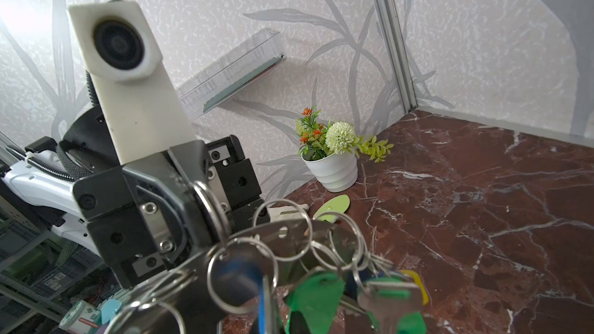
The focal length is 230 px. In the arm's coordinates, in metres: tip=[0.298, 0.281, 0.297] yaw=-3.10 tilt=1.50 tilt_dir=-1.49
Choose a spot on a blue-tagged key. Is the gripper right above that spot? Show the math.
Blue-tagged key: at (265, 323)
Going straight down, the gripper lands at: (273, 321)
Gap right in the picture ≈ 0.009 m (measured in the arm's xy plane; from this camera angle, the point appears left of the landing spot)
Gap up in the picture ≈ -0.013 m
Picture right, in the arm's axes = (cos(yaw), sin(yaw)) = (cos(-3.10), sin(-3.10)) = (-0.999, -0.042)
Picture up, in the arm's axes = (-sin(yaw), cos(yaw)) = (0.042, -0.999)
Move = gap right · picture right + gap up · picture up = 0.009 · (-0.999, -0.042) + (-0.013) · (0.042, -0.999) = (-0.010, 0.013) m
Goal = tip + move = (0.298, 0.281) + (-0.010, 0.013) = (0.288, 0.294) m
Length of the move = √((-0.010)² + 0.013²) = 0.016 m
Lined up (within 0.02 m)? 0.016 < 0.02, so yes
